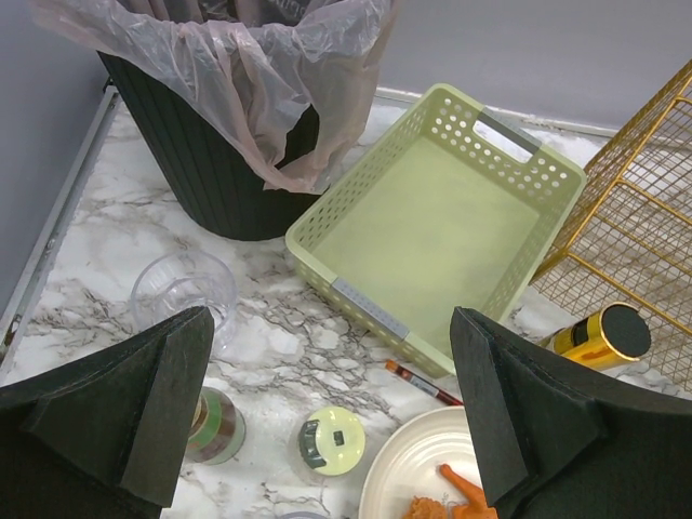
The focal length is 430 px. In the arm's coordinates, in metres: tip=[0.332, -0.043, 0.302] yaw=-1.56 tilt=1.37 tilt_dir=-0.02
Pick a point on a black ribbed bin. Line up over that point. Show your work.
Black ribbed bin: at (210, 177)
Spot straight below the gripper: (297, 426)
Gap right in the image ≈ -0.089 m
Gap up in the image ≈ 0.184 m
Image right, in the arm's axes = (cos(yaw), sin(yaw)) = (cos(-1.56), sin(-1.56)) = (0.011, -1.000)
Image up, in the arm's axes = (-sin(yaw), cos(yaw)) = (1.000, 0.011)
Move = gap right * image right + gap up * image up = -0.089 * (0.011, -1.000) + 0.184 * (1.000, 0.011) = (0.183, 0.091) m
New position = tip + move = (0.332, -0.043) + (0.183, 0.091) = (0.515, 0.048) m
Distance to move = sqrt(0.183^2 + 0.091^2) = 0.204 m
Lined up already (within 0.02 m)? 0.204 >= 0.02, so no
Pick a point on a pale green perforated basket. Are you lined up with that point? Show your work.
Pale green perforated basket: at (438, 224)
Spot straight below the gripper: (297, 426)
Gap right in the image ≈ 0.159 m
Gap up in the image ≈ 0.234 m
Image right, in the arm's axes = (cos(yaw), sin(yaw)) = (cos(-1.56), sin(-1.56)) = (0.011, -1.000)
Image up, in the arm's axes = (-sin(yaw), cos(yaw)) = (1.000, 0.011)
Move = gap right * image right + gap up * image up = 0.159 * (0.011, -1.000) + 0.234 * (1.000, 0.011) = (0.236, -0.156) m
New position = tip + move = (0.332, -0.043) + (0.236, -0.156) = (0.568, -0.199) m
Distance to move = sqrt(0.236^2 + (-0.156)^2) = 0.283 m
Lined up (within 0.02 m)? 0.283 >= 0.02, so no
